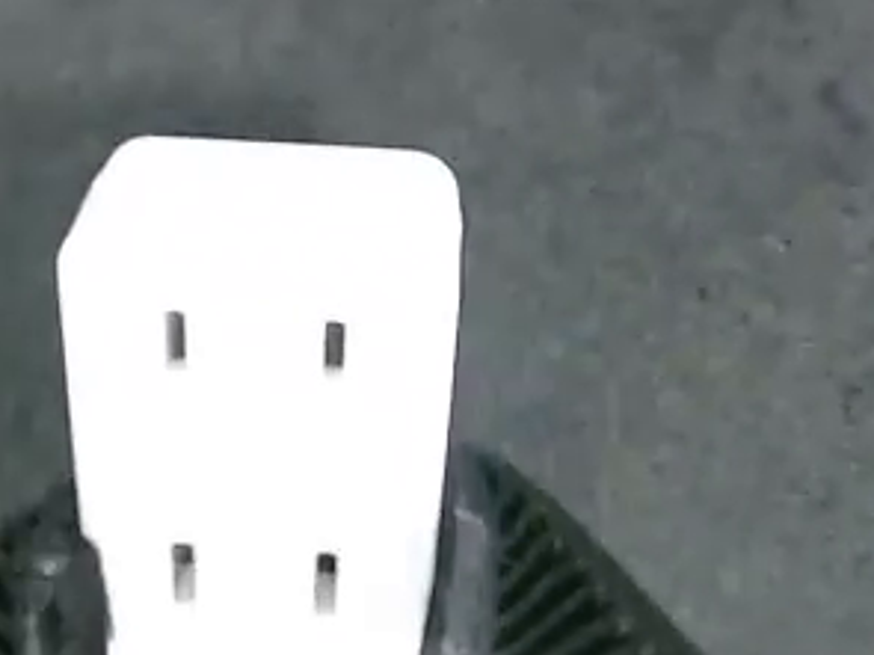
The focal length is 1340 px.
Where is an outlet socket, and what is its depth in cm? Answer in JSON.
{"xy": [262, 419], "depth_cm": 11.1}
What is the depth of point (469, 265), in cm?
13.4
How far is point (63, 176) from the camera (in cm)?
13.0
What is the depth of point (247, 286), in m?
0.104
